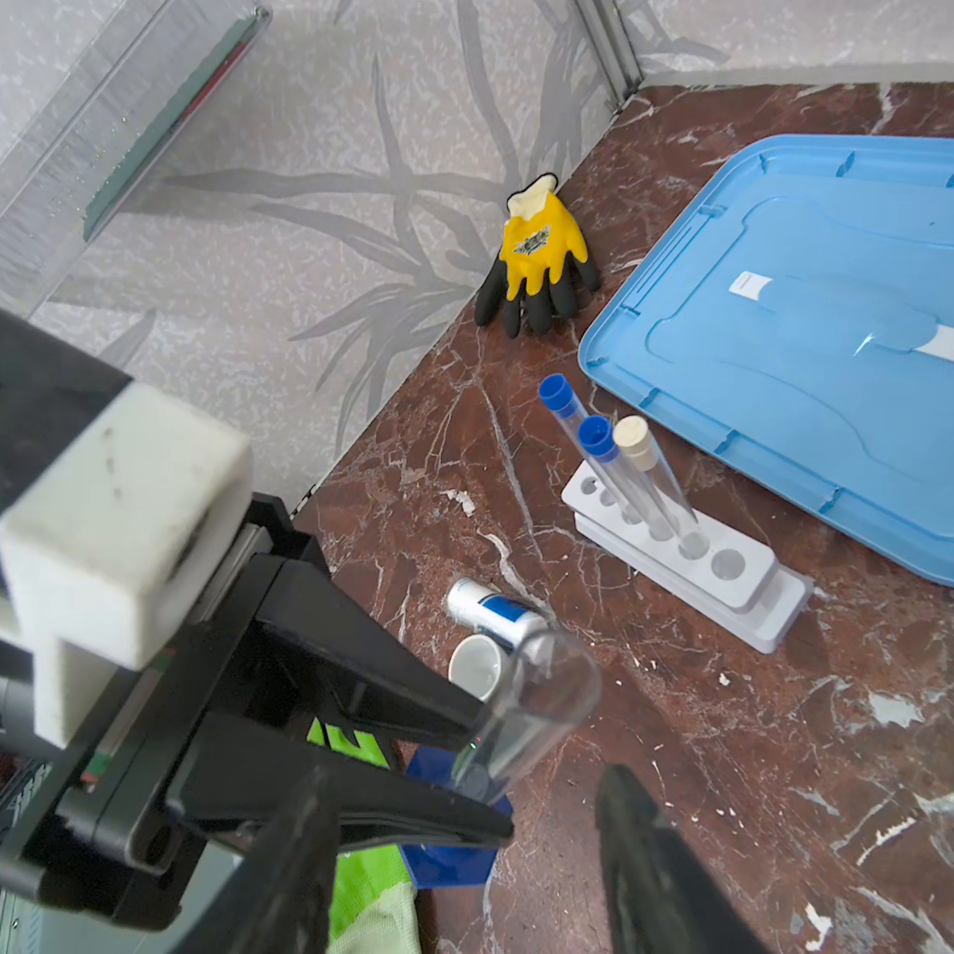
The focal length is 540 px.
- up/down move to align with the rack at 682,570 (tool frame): down by 3.8 in
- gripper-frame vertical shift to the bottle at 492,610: down by 7.0 in
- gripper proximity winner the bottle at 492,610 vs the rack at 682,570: the rack
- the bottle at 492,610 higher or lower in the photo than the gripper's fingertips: higher
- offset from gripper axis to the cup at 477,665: right by 0.6 in, down by 8.0 in
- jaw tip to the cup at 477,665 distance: 12.2 in
